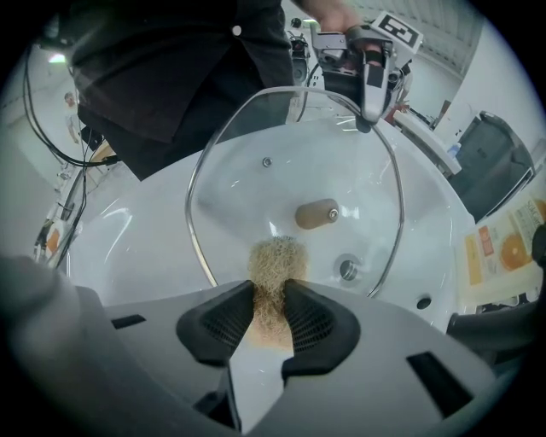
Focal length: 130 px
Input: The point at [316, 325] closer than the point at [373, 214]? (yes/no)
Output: Yes.
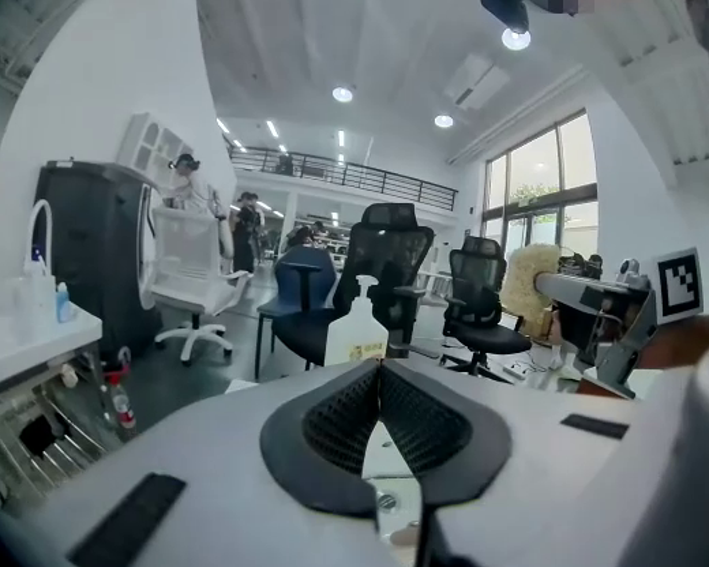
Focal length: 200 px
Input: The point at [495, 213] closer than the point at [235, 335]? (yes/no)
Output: No.
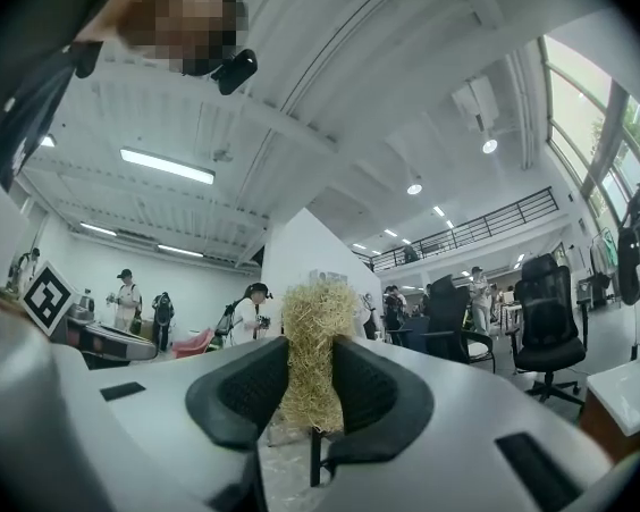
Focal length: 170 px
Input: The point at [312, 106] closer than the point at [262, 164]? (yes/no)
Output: Yes.
